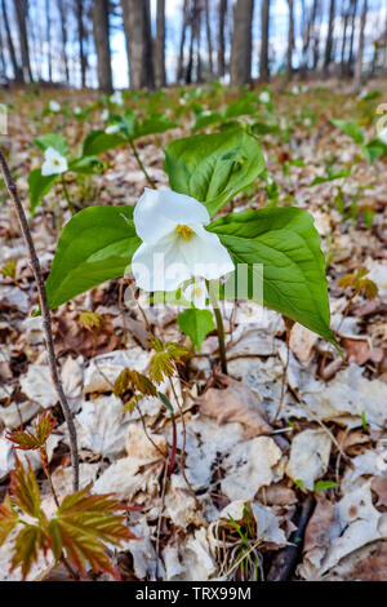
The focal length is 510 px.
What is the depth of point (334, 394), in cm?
54.5
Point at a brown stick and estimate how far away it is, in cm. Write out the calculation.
Location: (294, 548)
Edge pixels: (276, 580), (312, 495)
Apparent span = sqrt((312 - 276)^2 + (580 - 495)^2) = 92 px
True span: about 7.6 cm
Depth = focal length * true span / apparent span = 510 * 7.6 / 92 = 42.1 cm
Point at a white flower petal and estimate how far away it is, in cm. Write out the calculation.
Location: (165, 213)
Edge pixels: (133, 218), (204, 207)
Apparent span = sqrt((204 - 133)^2 + (218 - 207)^2) = 72 px
True span: about 4.7 cm
Depth = focal length * true span / apparent span = 510 * 4.7 / 72 = 33.3 cm
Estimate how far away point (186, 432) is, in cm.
51.6
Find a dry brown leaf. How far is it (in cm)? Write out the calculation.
Location: (235, 407)
Edge pixels: (207, 390), (271, 428)
Apparent span = sqrt((271 - 207)^2 + (428 - 390)^2) = 74 px
True span: about 7.6 cm
Depth = focal length * true span / apparent span = 510 * 7.6 / 74 = 52.4 cm
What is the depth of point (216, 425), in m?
0.521
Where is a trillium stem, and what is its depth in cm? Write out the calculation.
Location: (218, 328)
Edge pixels: (208, 280), (227, 373)
Apparent span = sqrt((227 - 208)^2 + (373 - 280)^2) = 95 px
True span: about 9.6 cm
Depth = focal length * true span / apparent span = 510 * 9.6 / 95 = 51.5 cm
